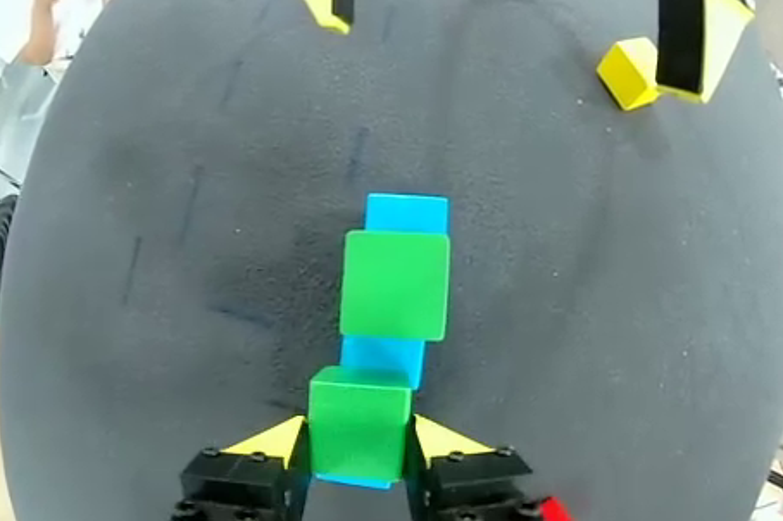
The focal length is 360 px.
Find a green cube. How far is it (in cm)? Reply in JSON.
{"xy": [395, 271], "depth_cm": 10.5}
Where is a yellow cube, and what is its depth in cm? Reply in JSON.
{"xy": [628, 68], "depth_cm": 12.5}
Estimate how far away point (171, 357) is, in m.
0.176
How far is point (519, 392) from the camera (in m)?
0.151
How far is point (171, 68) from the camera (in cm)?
19.1
